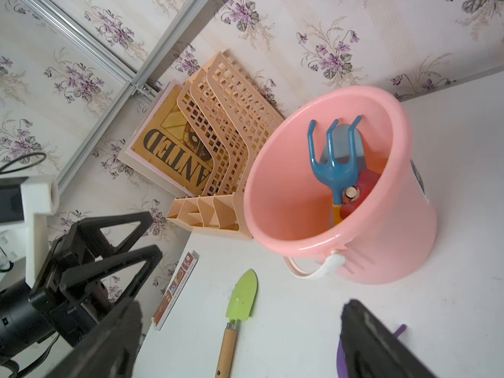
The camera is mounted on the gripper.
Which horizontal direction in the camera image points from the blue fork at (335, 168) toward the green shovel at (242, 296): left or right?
left
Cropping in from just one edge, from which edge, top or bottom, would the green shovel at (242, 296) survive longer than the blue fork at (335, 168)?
top
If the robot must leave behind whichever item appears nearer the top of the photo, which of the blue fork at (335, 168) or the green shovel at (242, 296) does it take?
the green shovel
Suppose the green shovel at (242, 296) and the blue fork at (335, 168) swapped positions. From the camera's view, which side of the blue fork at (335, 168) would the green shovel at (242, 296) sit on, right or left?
right
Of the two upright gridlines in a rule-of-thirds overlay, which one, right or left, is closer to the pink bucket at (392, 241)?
right
